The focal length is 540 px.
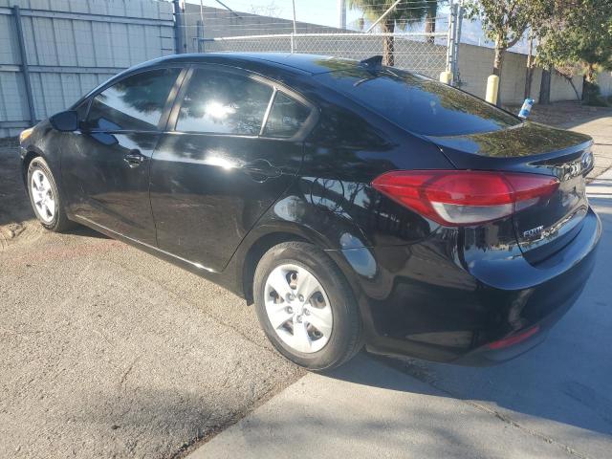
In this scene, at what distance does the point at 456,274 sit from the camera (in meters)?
2.39

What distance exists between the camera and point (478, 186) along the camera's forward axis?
2395 mm

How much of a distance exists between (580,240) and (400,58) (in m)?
12.2

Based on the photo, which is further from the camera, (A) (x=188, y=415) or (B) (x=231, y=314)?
(B) (x=231, y=314)

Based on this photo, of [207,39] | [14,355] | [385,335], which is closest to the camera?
[385,335]

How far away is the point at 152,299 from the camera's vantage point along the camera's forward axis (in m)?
3.83

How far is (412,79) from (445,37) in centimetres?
496

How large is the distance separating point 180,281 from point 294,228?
5.36 feet

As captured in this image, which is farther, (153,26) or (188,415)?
(153,26)

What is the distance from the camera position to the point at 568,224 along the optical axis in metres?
2.89

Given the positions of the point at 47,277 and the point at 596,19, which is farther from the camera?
the point at 596,19

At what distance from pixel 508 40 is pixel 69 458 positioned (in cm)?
1543

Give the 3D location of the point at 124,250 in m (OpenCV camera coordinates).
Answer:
(-1.59, 0.18, 4.73)

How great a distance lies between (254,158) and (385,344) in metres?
1.23

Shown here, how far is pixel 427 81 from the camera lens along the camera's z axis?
373cm

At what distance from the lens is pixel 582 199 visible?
314cm

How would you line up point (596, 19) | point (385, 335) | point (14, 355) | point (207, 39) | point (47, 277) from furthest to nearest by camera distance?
point (596, 19) > point (207, 39) > point (47, 277) > point (14, 355) > point (385, 335)

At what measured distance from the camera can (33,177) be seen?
4.99 metres

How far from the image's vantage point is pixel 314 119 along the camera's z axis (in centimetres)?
288

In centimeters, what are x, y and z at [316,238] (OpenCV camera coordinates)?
(5, 5, 274)

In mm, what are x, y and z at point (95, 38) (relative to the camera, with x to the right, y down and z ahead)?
(-3927, -3553, 10062)

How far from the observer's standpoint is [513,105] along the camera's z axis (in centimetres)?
2294

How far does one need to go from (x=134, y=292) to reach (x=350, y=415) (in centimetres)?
199
